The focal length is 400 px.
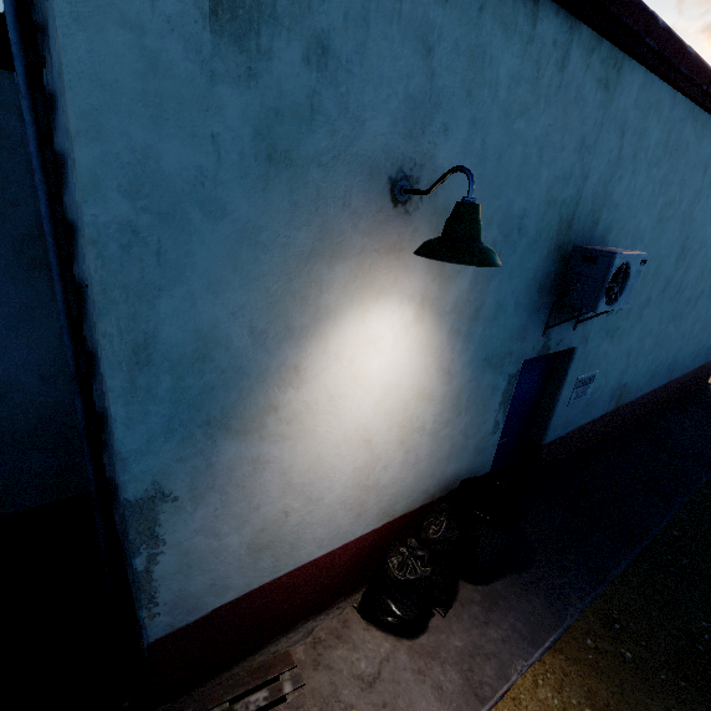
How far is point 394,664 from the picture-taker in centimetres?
328

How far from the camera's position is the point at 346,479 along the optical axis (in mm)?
3087

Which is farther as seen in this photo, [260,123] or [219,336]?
[219,336]

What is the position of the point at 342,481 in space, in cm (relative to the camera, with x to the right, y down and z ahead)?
(-10, 98, 307)

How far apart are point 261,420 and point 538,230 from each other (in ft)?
9.02

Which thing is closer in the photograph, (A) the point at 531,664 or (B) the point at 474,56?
(B) the point at 474,56

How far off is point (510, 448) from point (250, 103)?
4768 millimetres

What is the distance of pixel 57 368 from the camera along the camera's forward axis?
3.04m

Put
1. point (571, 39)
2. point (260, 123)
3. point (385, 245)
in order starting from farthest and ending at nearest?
1. point (571, 39)
2. point (385, 245)
3. point (260, 123)

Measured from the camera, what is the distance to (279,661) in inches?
121

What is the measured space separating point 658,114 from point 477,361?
116 inches

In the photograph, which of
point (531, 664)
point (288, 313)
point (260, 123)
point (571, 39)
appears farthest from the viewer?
point (531, 664)

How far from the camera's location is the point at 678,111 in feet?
13.4

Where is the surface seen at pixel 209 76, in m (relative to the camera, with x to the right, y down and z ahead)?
(-0.59, -1.12, 1.61)

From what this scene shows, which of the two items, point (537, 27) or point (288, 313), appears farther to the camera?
point (537, 27)

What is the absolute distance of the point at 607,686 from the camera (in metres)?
3.38

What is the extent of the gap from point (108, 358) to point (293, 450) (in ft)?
4.21

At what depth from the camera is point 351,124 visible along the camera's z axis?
2047 mm

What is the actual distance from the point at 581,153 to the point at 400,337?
2.23 metres

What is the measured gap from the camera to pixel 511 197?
302cm

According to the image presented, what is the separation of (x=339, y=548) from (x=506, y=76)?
12.1 ft

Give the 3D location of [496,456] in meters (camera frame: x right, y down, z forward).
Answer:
(1.76, 1.27, 4.99)

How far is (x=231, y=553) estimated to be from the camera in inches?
104
